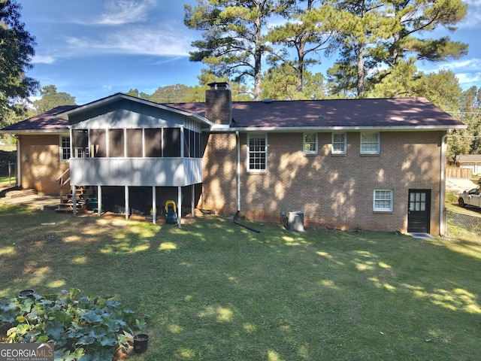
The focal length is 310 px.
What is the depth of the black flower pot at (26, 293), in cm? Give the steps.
Edges: (18, 292), (34, 292)
Physical size ≈ 27.8 cm
Size in pixels = 34 − 18 = 16 px
Depth = focal length × physical size / size in pixels = 310 × 27.8 / 16 = 538.6 cm
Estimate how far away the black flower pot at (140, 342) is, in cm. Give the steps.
Edges: (140, 333), (140, 353)
Physical size ≈ 30.2 cm
Size in pixels = 353 − 333 = 20 px
Depth = focal length × physical size / size in pixels = 310 × 30.2 / 20 = 468.1 cm
